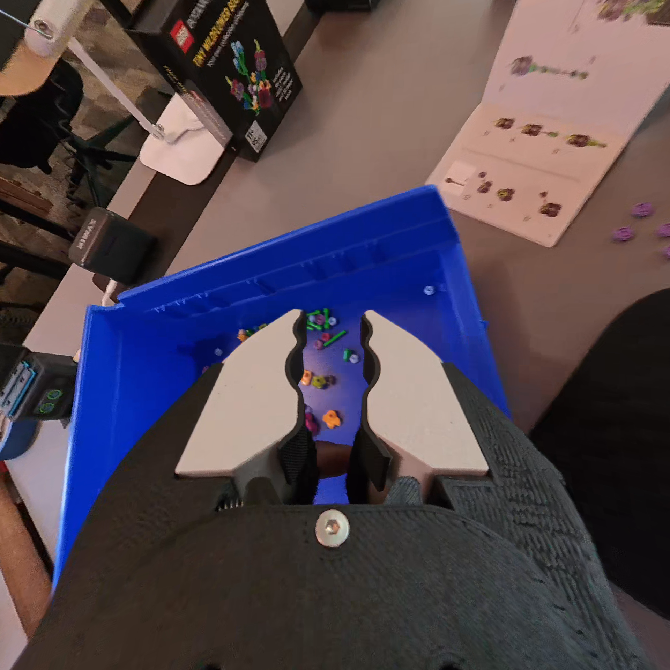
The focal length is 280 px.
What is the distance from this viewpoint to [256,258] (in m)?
0.195

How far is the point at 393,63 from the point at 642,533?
451 millimetres

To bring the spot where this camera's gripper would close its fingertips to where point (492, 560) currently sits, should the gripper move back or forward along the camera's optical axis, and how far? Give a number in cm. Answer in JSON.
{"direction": "back", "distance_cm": 9.8}

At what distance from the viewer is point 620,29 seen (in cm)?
19.2

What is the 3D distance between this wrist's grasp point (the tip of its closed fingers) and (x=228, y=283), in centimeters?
11.4

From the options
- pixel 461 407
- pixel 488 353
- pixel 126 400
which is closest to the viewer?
pixel 461 407

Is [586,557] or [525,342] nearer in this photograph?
[586,557]

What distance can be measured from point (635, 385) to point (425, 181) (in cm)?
22.4

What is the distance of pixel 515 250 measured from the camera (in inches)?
8.97

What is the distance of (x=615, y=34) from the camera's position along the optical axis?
19.5cm

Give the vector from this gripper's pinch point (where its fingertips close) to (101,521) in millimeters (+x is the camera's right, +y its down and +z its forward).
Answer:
(-44, 45, -90)

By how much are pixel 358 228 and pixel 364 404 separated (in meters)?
0.131

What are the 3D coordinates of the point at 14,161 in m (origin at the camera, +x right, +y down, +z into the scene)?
(-1.411, -0.764, 1.239)

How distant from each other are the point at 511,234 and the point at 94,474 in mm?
371

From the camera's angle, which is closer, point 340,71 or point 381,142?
point 381,142

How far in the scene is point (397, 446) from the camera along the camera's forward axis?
0.067 meters

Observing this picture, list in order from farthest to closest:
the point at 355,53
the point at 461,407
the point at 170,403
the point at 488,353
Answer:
the point at 355,53, the point at 170,403, the point at 488,353, the point at 461,407

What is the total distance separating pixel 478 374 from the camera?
171mm

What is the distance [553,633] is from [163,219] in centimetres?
48.3

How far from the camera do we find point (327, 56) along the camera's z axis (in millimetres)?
347

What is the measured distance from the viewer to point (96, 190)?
58.71 inches

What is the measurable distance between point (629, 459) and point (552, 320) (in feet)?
0.312

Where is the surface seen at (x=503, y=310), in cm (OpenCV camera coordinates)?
(13.2, -1.9, 22.1)

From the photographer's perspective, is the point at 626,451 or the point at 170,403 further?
the point at 170,403

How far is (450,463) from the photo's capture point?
6.4 centimetres

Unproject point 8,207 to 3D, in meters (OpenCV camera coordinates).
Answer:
(-1.505, -0.588, 1.296)

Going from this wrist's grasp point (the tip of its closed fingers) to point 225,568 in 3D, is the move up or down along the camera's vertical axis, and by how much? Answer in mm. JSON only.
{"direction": "down", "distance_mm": 47}
